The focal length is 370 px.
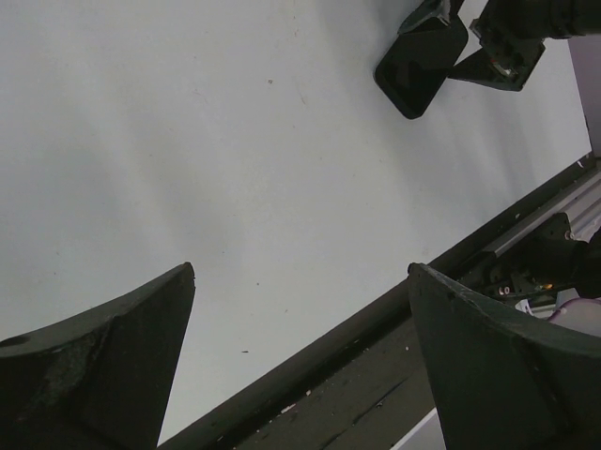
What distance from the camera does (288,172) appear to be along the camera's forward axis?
352 mm

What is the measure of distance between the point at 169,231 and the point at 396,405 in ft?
1.017

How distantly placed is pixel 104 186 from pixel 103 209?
18 millimetres

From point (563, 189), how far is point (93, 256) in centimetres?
65.8

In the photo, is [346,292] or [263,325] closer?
[263,325]

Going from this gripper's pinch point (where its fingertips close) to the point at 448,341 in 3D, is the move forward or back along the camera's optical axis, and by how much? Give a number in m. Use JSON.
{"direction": "back", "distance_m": 0.042}

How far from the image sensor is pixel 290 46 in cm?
35.1

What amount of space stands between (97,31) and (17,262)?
182 millimetres

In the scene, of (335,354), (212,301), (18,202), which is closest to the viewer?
(18,202)

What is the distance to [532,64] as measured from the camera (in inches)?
13.90

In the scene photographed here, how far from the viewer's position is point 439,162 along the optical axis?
1.453ft

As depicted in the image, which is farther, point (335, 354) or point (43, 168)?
point (335, 354)

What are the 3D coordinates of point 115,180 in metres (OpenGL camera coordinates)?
(-0.147, 0.037, -0.285)

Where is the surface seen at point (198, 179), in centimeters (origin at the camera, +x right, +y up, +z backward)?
(-9.0, 4.1, -31.3)

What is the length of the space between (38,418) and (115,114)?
27.0cm

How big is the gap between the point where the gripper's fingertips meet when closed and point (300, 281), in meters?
0.211

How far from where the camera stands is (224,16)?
1.056ft

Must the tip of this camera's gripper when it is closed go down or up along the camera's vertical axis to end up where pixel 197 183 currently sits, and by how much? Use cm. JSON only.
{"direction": "up", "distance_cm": 5.6}

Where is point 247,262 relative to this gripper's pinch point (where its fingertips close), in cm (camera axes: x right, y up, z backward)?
(-4.9, -1.4, -18.4)

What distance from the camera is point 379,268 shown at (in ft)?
1.320

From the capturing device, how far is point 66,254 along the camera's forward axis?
0.270m

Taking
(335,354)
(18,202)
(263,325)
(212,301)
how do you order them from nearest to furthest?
(18,202) < (212,301) < (263,325) < (335,354)

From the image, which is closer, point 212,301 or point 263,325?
point 212,301

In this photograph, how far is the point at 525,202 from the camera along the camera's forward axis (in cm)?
52.9

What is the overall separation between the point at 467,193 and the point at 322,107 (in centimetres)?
22.6

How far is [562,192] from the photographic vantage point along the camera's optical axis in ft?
1.890

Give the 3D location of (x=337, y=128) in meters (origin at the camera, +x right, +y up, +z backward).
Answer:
(0.035, 0.102, -0.376)
